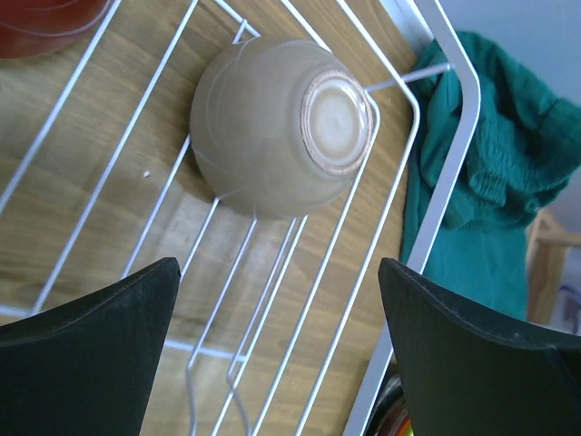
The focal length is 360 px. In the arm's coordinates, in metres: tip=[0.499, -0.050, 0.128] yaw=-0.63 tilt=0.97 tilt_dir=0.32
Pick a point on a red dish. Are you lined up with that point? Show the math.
Red dish: at (36, 18)
Going straight down, the gripper lands at: (179, 234)
Error right in the image ≈ -0.070 m
Error up in the image ≈ 0.098 m
Image right, in the arm's axes = (cos(yaw), sin(yaw)) = (cos(-0.63), sin(-0.63)) = (0.808, -0.589)
Image up, in the arm's axes = (-sin(yaw), cos(yaw)) = (0.589, 0.808)
Move = error right × image right + error up × image up = -0.070 × (0.808, -0.589) + 0.098 × (0.589, 0.808) = (0.001, 0.120) m
Goal = tip + move = (0.499, -0.050) + (0.001, 0.120) = (0.500, 0.070) m
Length of the move = √(0.001² + 0.120²) = 0.120 m
Lined up (within 0.02 m)? 0.120 ≥ 0.02, so no
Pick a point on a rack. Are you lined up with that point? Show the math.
Rack: at (447, 183)
Going straight down, the gripper lands at: (179, 234)
Error right in the image ≈ 0.117 m
Error up in the image ≈ 0.033 m
Image right, in the arm's axes = (cos(yaw), sin(yaw)) = (cos(-0.63), sin(-0.63)) = (0.808, -0.589)
Image up, in the arm's axes = (-sin(yaw), cos(yaw)) = (0.589, 0.808)
Move = error right × image right + error up × image up = 0.117 × (0.808, -0.589) + 0.033 × (0.589, 0.808) = (0.114, -0.042) m
Goal = tip + move = (0.499, -0.050) + (0.114, -0.042) = (0.613, -0.092) m
Length of the move = √(0.114² + (-0.042)²) = 0.121 m
Lined up (within 0.02 m)? 0.121 ≥ 0.02, so no
